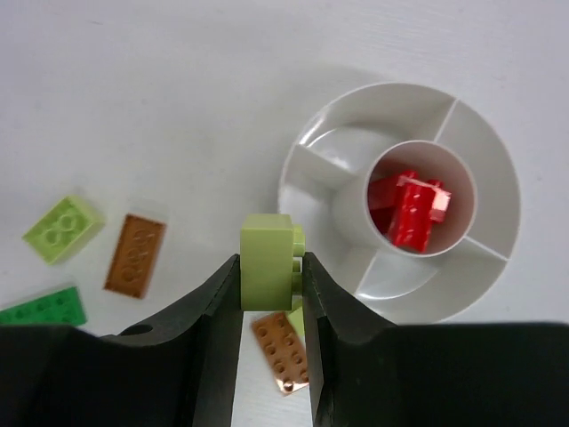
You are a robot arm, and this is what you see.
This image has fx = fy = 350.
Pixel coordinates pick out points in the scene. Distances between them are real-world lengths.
Length of the straight line joining point (x=153, y=94) and point (x=78, y=267)?
=> 15.8 cm
For my depth test, please say which of point (x=256, y=234) and point (x=78, y=267) is the farther object.
=> Point (x=78, y=267)
What's the range from the camera to point (x=485, y=257)?
=> 21.8 cm
